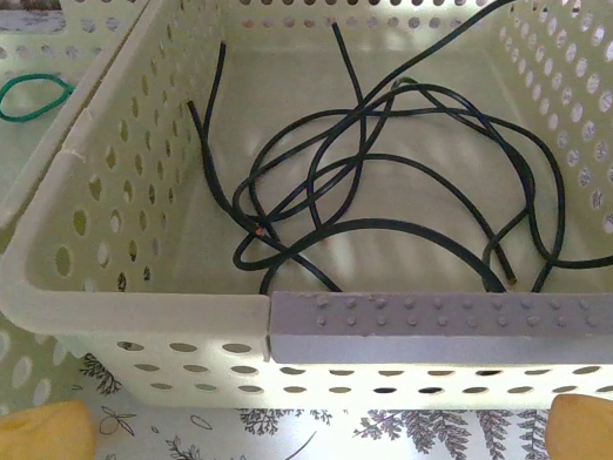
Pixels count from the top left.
Operator: Would point (x=233, y=163) be farther from the viewpoint than point (x=64, y=159)?
Robot: yes
Operator: From where this photo was taken, how far away is point (x=451, y=319)?
Robot: 0.095 m
Operator: farther from camera: point (x=489, y=140) than point (x=302, y=220)?
Robot: yes
